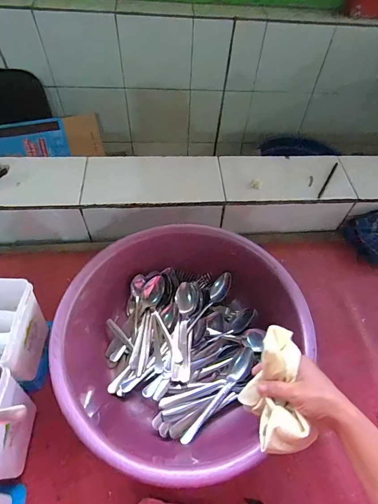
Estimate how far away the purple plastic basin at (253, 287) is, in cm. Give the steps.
Opposite edges: (49, 355), (316, 355)
Physical size across the view ≈ 45.4 cm
Size in the image = 316 − 49 = 267 px
Focal length ≈ 330 px
Depth = focal length × physical size / size in the image = 330 × 45.4 / 267 = 56.1 cm
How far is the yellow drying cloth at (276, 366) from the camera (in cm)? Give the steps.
Opposite edges: (269, 326), (295, 453)
Physical size across the view ≈ 16.9 cm
Size in the image = √((295 − 269)² + (453 − 326)²) = 130 px
Depth = focal length × physical size / size in the image = 330 × 16.9 / 130 = 42.9 cm
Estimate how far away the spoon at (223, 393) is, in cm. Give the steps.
Opposite edges: (251, 349), (187, 444)
Physical size across the view ≈ 18.6 cm
Size in the image = √((251 − 187)² + (444 − 349)²) = 115 px
Depth = focal length × physical size / size in the image = 330 × 18.6 / 115 = 53.4 cm
